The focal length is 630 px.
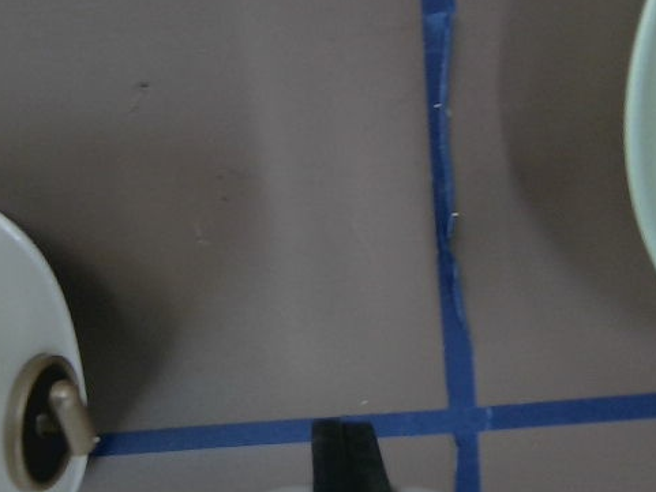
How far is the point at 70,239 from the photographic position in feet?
0.705

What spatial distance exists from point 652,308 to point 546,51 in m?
0.092

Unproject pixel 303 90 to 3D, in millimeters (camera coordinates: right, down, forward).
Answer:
(-8, -48, 196)

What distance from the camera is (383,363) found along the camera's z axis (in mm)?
224

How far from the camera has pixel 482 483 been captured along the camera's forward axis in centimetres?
23.7

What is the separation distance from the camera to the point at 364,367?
0.225 m

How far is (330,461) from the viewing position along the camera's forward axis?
0.137 meters

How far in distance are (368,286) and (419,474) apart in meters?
0.076

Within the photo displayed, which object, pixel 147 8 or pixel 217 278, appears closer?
pixel 147 8

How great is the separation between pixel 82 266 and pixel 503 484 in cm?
17.1

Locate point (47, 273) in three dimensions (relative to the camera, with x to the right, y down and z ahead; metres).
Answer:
(-0.087, 0.008, 0.193)

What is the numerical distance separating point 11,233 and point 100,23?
2.76 inches

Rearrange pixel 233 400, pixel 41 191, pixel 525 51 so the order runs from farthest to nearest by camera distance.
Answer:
pixel 233 400 > pixel 41 191 > pixel 525 51

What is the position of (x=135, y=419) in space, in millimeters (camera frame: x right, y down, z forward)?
(-72, 65, 236)

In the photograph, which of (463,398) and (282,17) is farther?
(463,398)

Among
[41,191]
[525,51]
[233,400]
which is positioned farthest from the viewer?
[233,400]

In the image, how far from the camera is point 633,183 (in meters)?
0.176

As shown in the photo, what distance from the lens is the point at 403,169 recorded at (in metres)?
0.203

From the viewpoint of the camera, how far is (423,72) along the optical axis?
19.3 cm

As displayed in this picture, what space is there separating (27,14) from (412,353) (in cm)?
16.8

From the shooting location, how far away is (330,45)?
0.629ft

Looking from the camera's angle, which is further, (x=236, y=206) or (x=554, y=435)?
(x=554, y=435)

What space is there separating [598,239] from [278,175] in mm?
104
